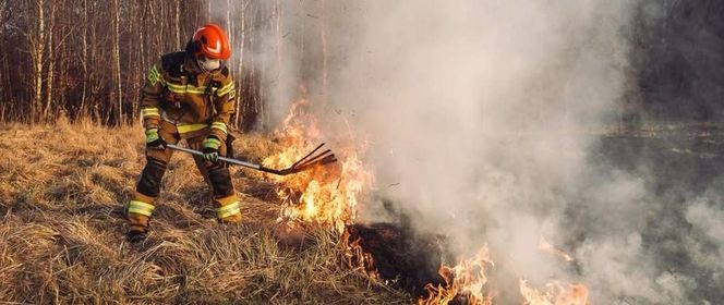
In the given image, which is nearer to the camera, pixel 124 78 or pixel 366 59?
pixel 366 59

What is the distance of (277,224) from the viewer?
433 cm

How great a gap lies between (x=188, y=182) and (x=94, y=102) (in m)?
9.45

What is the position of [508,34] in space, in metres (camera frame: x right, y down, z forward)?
(1.80, -1.45, 6.55)

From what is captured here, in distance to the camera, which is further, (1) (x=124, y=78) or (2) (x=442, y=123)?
(1) (x=124, y=78)

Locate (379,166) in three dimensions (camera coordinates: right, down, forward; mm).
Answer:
(196, 148, 5820)

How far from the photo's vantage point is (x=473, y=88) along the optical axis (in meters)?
6.58

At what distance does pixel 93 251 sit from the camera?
3.56 m

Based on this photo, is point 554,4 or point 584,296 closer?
point 584,296

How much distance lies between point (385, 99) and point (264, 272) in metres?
4.18

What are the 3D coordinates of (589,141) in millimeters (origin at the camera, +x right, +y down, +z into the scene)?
(5496, -277, 12930)

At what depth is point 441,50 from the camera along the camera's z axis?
6395 mm

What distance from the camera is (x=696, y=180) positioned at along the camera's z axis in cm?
847

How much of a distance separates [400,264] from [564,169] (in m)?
4.77

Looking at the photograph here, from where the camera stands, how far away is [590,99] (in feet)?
57.4

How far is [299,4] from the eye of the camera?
41.9 ft

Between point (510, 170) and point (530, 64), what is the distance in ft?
12.6

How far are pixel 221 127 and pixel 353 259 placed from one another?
4.74 feet

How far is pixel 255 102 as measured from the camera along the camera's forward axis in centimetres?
1387

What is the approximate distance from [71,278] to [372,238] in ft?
6.86

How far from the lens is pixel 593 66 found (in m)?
15.5

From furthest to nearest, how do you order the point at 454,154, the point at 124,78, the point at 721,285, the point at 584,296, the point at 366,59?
the point at 124,78, the point at 366,59, the point at 454,154, the point at 721,285, the point at 584,296

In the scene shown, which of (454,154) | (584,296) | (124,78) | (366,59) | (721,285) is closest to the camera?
(584,296)
